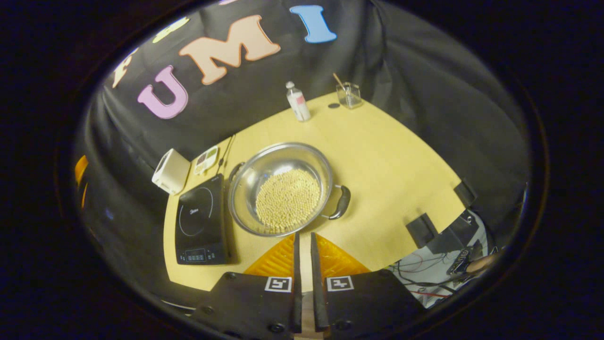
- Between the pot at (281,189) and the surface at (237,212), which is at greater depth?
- Between the pot at (281,189) and the surface at (237,212), the more distant from the lens is the pot at (281,189).
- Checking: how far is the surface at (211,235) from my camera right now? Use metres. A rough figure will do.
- Relative to the camera, the surface at (211,235) sits at a depth of 0.33m.
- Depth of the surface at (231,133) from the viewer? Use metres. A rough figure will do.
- The surface at (231,133) is at a depth of 0.70m.
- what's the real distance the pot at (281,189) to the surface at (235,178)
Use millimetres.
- The direct distance between the pot at (281,189) and the surface at (235,178) works out to 129mm.
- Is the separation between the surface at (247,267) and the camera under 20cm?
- no
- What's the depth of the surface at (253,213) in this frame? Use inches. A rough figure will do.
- Measured from the camera, the surface at (253,213) is 15in away.
